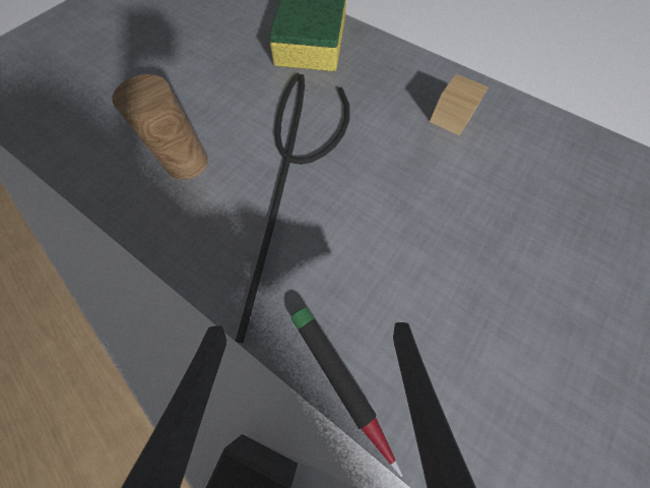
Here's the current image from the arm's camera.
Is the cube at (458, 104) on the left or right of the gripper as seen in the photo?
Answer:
right
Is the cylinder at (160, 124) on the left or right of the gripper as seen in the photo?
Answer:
left
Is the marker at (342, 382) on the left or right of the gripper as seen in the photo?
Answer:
right
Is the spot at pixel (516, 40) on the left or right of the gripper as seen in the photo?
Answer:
right
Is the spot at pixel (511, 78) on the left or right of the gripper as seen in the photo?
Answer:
right
